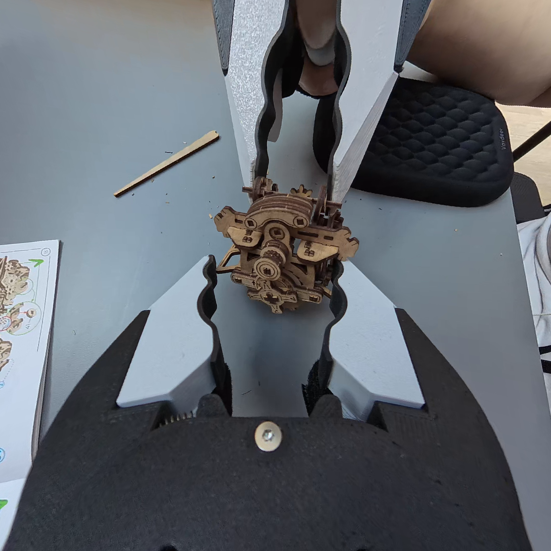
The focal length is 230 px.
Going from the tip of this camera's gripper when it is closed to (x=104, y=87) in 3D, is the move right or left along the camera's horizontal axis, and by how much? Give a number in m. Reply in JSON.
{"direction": "left", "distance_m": 0.163}

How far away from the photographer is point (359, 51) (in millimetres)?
100

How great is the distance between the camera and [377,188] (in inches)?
8.04

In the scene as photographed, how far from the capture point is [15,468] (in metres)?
0.14

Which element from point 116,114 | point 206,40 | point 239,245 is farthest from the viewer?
point 206,40

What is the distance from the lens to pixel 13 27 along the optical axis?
233mm

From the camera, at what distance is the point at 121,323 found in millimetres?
164

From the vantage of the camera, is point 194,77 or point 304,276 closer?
point 304,276

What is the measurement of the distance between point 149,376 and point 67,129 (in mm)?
257

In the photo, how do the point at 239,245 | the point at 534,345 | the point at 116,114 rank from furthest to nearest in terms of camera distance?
the point at 116,114 → the point at 534,345 → the point at 239,245

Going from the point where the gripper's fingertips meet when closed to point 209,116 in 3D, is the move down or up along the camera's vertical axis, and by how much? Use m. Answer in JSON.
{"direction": "up", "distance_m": 0.137}

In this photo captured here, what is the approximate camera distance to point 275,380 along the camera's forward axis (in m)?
0.16

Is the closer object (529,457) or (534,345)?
(529,457)

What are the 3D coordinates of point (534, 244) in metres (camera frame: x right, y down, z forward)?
(0.272, -0.032, 0.243)

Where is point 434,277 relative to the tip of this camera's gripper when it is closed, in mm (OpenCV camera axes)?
(132, 16, 38)

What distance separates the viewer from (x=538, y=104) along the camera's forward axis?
9.64 inches

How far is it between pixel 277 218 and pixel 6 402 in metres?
0.20

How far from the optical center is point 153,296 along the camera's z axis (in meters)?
0.17

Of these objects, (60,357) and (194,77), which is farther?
(194,77)

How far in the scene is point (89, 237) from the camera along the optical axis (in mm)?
179

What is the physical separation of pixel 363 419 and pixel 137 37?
37.9 centimetres

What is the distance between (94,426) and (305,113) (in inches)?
10.77

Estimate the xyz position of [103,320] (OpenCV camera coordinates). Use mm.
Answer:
(-122, 32, 164)

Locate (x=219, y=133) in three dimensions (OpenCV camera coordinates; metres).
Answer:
(-0.053, -0.132, 0.216)

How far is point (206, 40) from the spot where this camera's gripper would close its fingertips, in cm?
26.5

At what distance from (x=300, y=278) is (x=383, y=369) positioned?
68 millimetres

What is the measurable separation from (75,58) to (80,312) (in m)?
0.26
